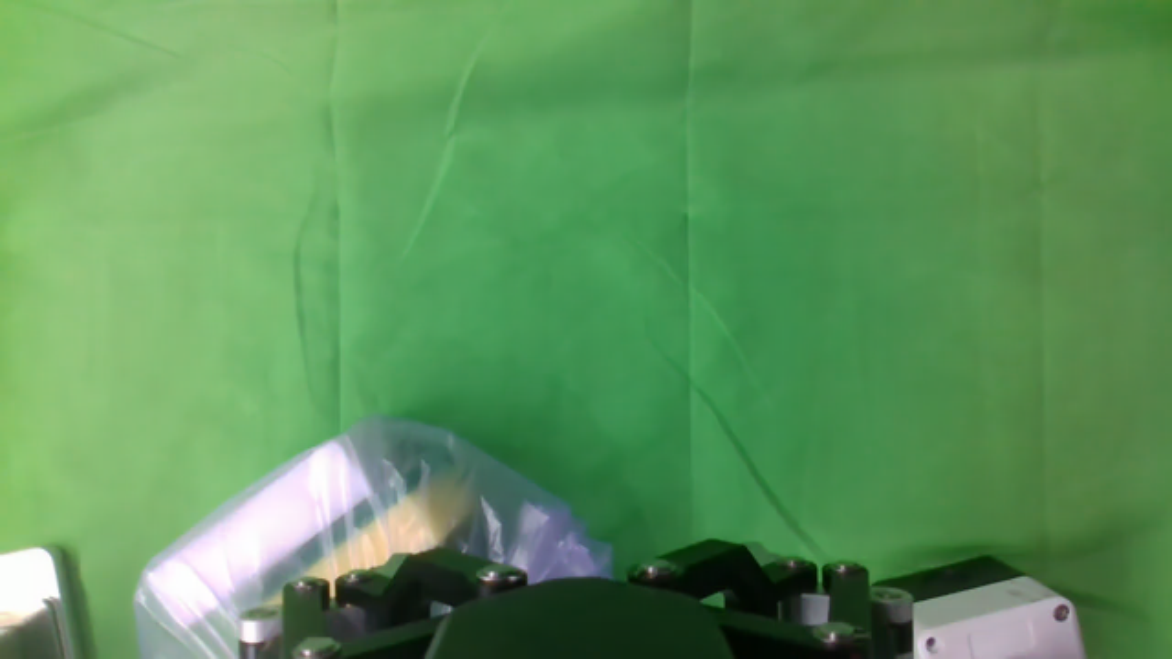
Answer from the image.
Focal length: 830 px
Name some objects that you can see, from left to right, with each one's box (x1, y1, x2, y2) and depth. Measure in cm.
clear plastic bag: [134, 419, 612, 659], 35.0 cm
white plastic object: [914, 577, 1086, 659], 36.5 cm

